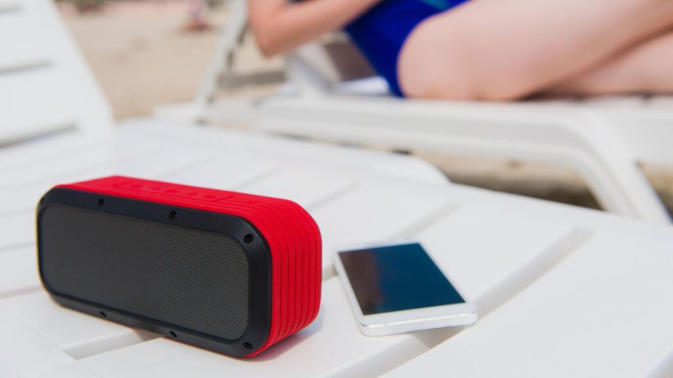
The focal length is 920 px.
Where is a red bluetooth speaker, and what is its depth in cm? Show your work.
Location: (183, 261)
Opposite edges: (39, 233), (319, 287)
Span in the image = √((319 - 39)² + (287 - 233)²) = 285 px
Physical span ≈ 18.6 cm
Depth = focal length · physical span / span in the image = 920 · 18.6 / 285 = 60.0 cm
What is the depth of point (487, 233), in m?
0.77
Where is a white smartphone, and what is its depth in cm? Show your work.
Location: (399, 290)
Opposite edges: (334, 264), (476, 319)
Span in the image = √((476 - 334)² + (319 - 264)²) = 152 px
Physical span ≈ 11.0 cm
Depth = focal length · physical span / span in the image = 920 · 11.0 / 152 = 66.6 cm
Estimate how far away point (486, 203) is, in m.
0.84
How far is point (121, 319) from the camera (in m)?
0.63
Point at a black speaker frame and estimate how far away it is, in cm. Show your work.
Location: (185, 220)
Opposite edges: (39, 208), (269, 306)
Span in the image = √((269 - 39)² + (306 - 208)²) = 250 px
Physical span ≈ 16.0 cm
Depth = focal length · physical span / span in the image = 920 · 16.0 / 250 = 58.9 cm
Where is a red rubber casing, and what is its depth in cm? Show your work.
Location: (268, 220)
Opposite edges: (66, 184), (320, 283)
Span in the image = √((320 - 66)² + (283 - 184)²) = 273 px
Physical span ≈ 17.4 cm
Depth = focal length · physical span / span in the image = 920 · 17.4 / 273 = 58.6 cm
